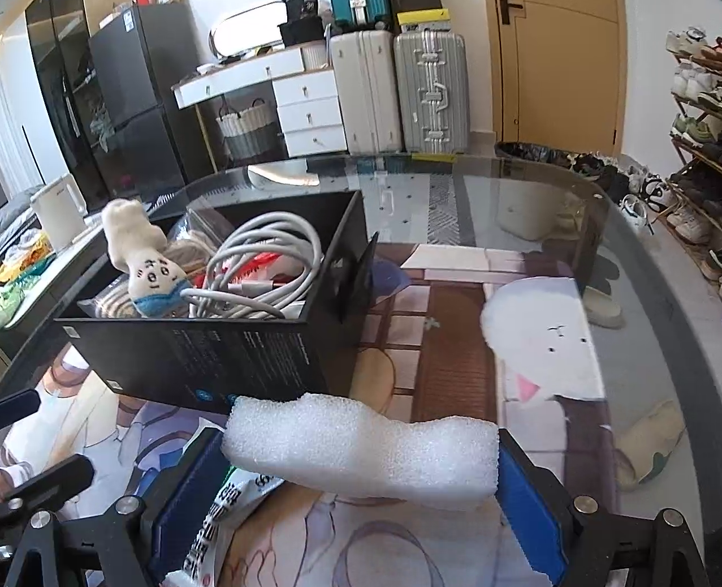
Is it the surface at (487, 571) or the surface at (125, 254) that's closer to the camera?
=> The surface at (487, 571) is the nearer one.
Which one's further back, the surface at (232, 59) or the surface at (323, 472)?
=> Farther: the surface at (232, 59)
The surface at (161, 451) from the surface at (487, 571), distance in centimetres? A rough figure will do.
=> Approximately 18 cm.
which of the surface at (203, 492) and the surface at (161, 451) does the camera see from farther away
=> The surface at (161, 451) is further away.
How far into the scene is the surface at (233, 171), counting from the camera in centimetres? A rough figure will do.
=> It's 59 cm away.
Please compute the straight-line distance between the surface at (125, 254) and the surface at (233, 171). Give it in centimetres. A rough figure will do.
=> Close to 48 cm.
